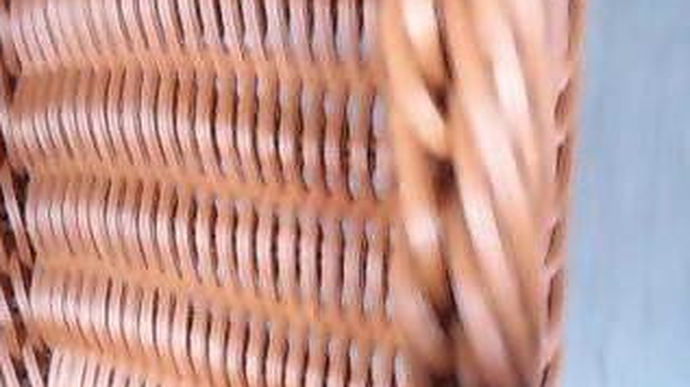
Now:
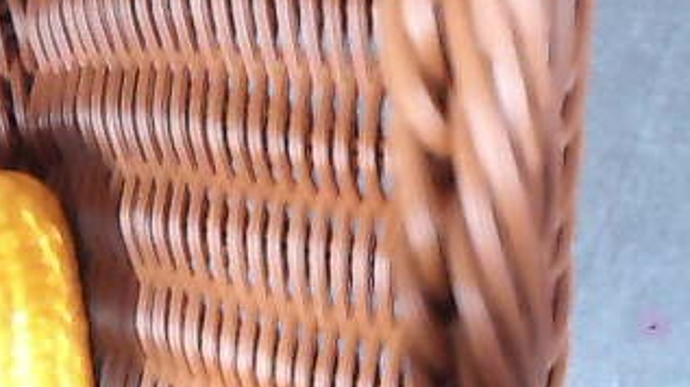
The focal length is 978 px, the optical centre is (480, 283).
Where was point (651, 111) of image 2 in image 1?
hidden
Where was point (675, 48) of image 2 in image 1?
hidden
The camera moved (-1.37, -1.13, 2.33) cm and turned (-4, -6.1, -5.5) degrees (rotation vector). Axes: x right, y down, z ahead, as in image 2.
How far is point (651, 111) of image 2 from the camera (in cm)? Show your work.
Match in image 1: hidden, so can't triangulate
Estimated depth ≈ 35.3 cm
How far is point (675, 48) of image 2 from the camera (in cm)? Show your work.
Match in image 1: hidden, so can't triangulate
Estimated depth ≈ 35.1 cm
